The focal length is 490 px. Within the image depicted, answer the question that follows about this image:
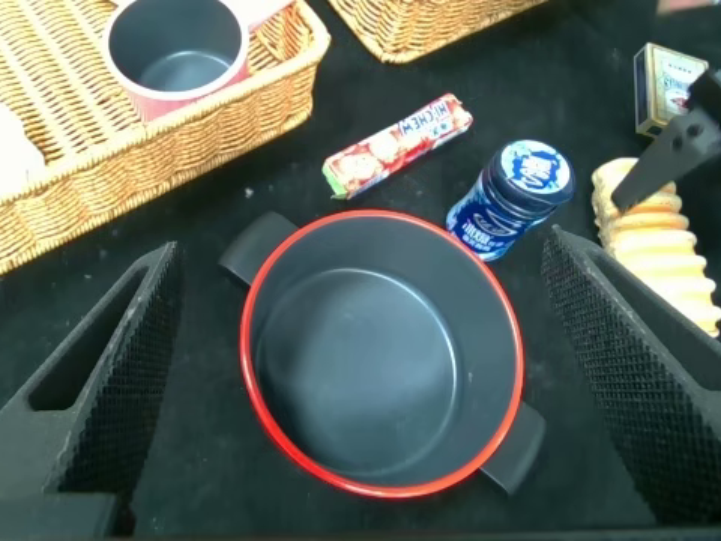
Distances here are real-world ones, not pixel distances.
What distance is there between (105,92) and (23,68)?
60mm

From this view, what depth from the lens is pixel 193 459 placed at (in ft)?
0.863

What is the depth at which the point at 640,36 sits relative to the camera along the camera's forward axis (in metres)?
0.498

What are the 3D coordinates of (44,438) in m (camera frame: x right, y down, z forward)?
(-0.045, 0.024, 0.066)

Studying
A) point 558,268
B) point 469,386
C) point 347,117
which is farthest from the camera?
point 347,117

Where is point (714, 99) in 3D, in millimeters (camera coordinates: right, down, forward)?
(194, -94, 280)

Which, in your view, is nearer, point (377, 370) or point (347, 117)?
point (377, 370)

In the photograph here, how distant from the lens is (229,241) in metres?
0.315

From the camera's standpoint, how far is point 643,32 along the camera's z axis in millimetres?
503

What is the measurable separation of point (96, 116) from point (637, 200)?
1.203ft

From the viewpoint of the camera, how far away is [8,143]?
260 mm

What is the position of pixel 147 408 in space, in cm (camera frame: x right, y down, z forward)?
(-4.2, 2.7, 9.3)

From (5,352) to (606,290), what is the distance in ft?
0.983

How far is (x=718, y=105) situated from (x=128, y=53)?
0.352m

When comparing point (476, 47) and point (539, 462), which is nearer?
point (539, 462)

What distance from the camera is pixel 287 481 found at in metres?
0.270

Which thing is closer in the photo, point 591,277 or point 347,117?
point 591,277

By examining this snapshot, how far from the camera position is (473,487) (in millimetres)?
291

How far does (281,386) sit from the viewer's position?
285 millimetres

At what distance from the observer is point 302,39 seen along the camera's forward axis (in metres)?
0.325

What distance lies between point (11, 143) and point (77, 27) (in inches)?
5.45

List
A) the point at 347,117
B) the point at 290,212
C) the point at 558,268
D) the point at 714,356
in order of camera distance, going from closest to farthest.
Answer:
the point at 714,356 < the point at 558,268 < the point at 290,212 < the point at 347,117
